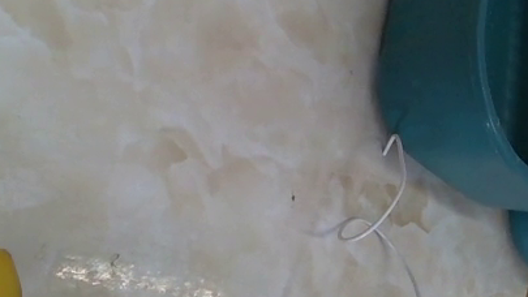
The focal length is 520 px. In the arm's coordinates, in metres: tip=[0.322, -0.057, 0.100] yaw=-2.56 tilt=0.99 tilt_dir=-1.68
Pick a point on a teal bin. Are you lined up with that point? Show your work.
Teal bin: at (496, 67)
Where the gripper would land if it went straight down: (74, 253)
Error right in the picture ≈ 0.281 m
Error up in the picture ≈ 0.113 m
Picture right, in the arm's axes = (cos(yaw), sin(yaw)) = (cos(-2.56), sin(-2.56)) = (-0.836, -0.549)
Picture up, in the arm's axes = (-sin(yaw), cos(yaw)) = (0.549, -0.836)
Move = error right × picture right + error up × picture up = 0.281 × (-0.836, -0.549) + 0.113 × (0.549, -0.836) = (-0.173, -0.249) m
Target = tip + move = (0.322, -0.057) + (-0.173, -0.249) = (0.149, -0.306) m
Length of the move = √((-0.173)² + (-0.249)²) = 0.303 m
Lined up (within 0.02 m)? 0.303 ≥ 0.02, so no
